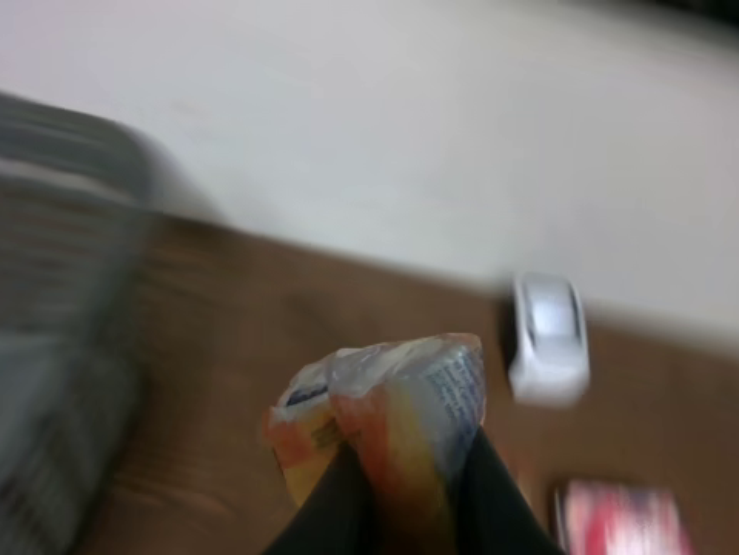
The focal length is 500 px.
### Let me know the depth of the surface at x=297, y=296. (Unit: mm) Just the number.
641

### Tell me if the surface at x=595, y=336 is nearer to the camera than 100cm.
yes

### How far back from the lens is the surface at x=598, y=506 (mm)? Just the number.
467

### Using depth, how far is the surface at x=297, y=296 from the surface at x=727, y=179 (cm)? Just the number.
52.7

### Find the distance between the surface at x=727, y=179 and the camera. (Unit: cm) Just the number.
53.4

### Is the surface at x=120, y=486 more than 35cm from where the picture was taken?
yes

